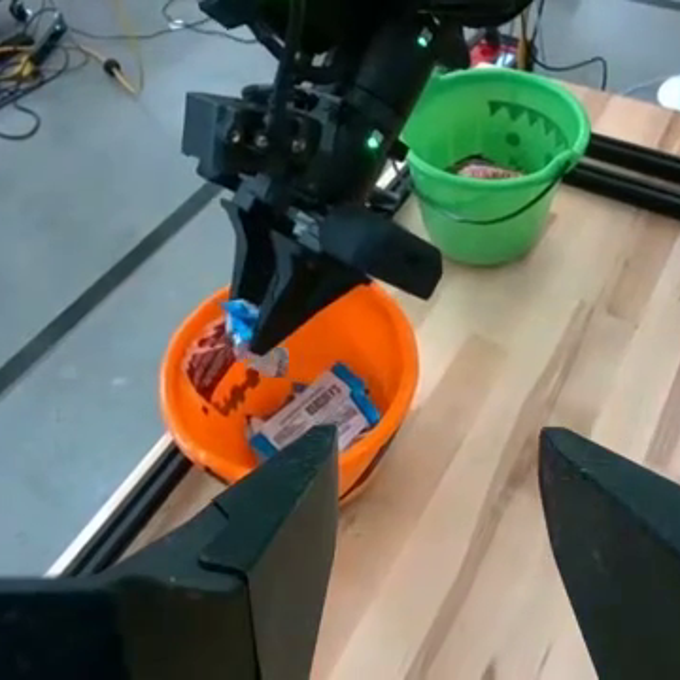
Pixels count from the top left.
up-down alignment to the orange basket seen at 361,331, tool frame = down: 0.092 metres
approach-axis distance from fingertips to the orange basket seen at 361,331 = 0.343 metres
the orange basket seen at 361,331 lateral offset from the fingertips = left: 0.029 metres
